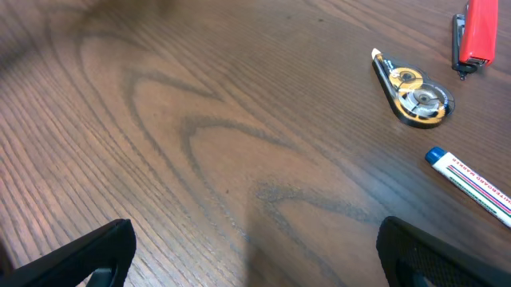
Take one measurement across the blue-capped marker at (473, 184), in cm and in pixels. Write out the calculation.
True size ≈ 1.5 cm
Endpoints: (466, 193), (480, 176)
Size in pixels = sqrt((480 - 466)^2 + (193 - 176)^2) = 22 px
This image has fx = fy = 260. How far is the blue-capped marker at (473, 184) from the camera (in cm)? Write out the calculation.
Distance from the camera = focal length * true size / size in pixels = 260 * 1.5 / 22 = 17.7 cm
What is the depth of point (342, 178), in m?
0.202
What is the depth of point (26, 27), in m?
0.329
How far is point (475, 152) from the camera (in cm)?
20.7
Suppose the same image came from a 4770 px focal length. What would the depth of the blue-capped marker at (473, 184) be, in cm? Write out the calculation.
Distance from the camera = focal length * true size / size in pixels = 4770 * 1.5 / 22 = 325.2 cm
